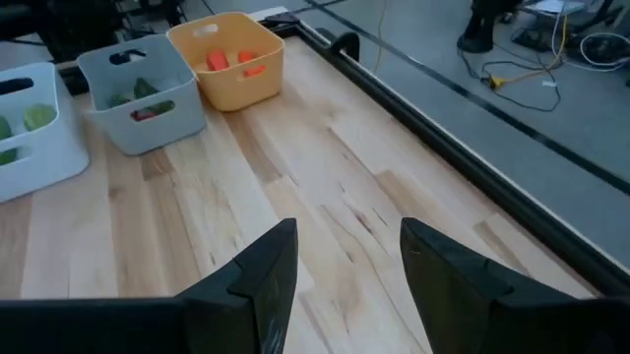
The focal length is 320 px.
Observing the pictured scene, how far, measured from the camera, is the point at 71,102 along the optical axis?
18.63 inches

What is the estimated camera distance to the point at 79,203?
1.285 feet

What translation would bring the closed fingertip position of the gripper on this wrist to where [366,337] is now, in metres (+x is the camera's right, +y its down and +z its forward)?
(0.030, 0.119, 0.165)

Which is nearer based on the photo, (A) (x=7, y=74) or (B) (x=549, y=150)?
(A) (x=7, y=74)

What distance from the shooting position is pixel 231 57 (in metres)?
0.613

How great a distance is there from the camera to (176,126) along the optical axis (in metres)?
0.453

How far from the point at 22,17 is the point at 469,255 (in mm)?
988

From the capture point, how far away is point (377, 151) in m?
0.432

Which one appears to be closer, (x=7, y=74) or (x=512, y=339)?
(x=512, y=339)

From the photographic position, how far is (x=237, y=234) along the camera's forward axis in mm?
351

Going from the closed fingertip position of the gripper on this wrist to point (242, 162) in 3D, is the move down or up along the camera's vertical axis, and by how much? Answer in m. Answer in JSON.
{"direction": "up", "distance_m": 0.041}

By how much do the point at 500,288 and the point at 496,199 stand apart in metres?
0.345

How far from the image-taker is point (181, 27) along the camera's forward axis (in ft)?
1.829

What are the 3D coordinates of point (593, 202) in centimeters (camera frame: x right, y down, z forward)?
(125.9, 10.6, 144.9)

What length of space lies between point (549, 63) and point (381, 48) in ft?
4.016

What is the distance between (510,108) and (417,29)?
4.144 feet

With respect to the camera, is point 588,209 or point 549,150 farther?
point 549,150

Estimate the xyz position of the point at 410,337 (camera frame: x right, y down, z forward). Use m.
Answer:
(0.079, 0.137, 0.272)

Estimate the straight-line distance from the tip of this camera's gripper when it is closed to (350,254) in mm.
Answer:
229

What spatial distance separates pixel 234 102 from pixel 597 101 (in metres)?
2.395

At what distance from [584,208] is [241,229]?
167.7 cm

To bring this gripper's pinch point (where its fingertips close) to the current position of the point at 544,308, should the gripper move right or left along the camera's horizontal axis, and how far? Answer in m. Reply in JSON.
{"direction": "right", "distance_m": 0.023}

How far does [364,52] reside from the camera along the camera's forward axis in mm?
2548

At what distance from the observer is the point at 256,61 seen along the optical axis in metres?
0.460

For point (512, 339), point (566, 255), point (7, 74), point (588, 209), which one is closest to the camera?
point (512, 339)

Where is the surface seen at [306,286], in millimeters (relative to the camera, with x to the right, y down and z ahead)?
(-13, 104, 307)

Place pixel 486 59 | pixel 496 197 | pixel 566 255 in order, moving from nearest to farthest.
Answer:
1. pixel 566 255
2. pixel 496 197
3. pixel 486 59
